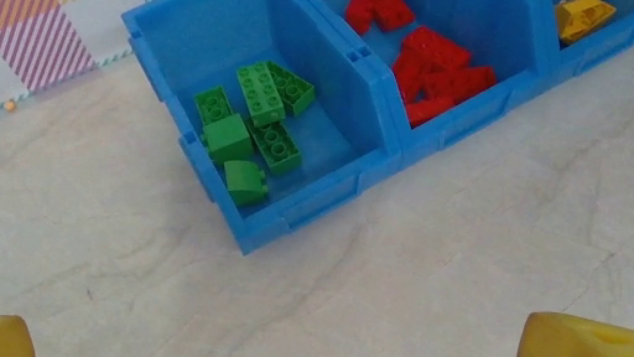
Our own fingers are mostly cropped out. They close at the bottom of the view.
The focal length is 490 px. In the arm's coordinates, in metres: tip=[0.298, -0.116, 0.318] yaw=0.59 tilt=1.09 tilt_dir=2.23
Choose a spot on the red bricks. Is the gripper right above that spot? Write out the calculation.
Red bricks: at (431, 63)
Going straight down, the gripper lands: below the image
Error right in the image ≈ 0.127 m
Error up in the image ≈ 0.334 m
Image right, in the arm's axes = (cos(yaw), sin(yaw)) = (cos(0.59), sin(0.59)) = (0.831, 0.556)
Image up, in the arm's axes = (-sin(yaw), cos(yaw)) = (-0.556, 0.831)
Move = error right · image right + error up · image up = 0.127 · (0.831, 0.556) + 0.334 · (-0.556, 0.831) = (-0.080, 0.348) m
Goal = tip + move = (0.298, -0.116) + (-0.080, 0.348) = (0.218, 0.232) m
Distance to move = √((-0.080)² + 0.348²) = 0.357 m
Lined up (within 0.02 m)? 0.357 ≥ 0.02, so no
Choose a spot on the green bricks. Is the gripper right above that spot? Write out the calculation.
Green bricks: at (251, 127)
Going straight down, the gripper lands: below the image
Error right in the image ≈ -0.054 m
Error up in the image ≈ 0.279 m
Image right, in the arm's axes = (cos(yaw), sin(yaw)) = (cos(0.59), sin(0.59)) = (0.831, 0.556)
Image up, in the arm's axes = (-sin(yaw), cos(yaw)) = (-0.556, 0.831)
Move = error right · image right + error up · image up = -0.054 · (0.831, 0.556) + 0.279 · (-0.556, 0.831) = (-0.200, 0.202) m
Goal = tip + move = (0.298, -0.116) + (-0.200, 0.202) = (0.098, 0.086) m
Distance to move = √((-0.200)² + 0.202²) = 0.284 m
Lined up (within 0.02 m)? 0.284 ≥ 0.02, so no
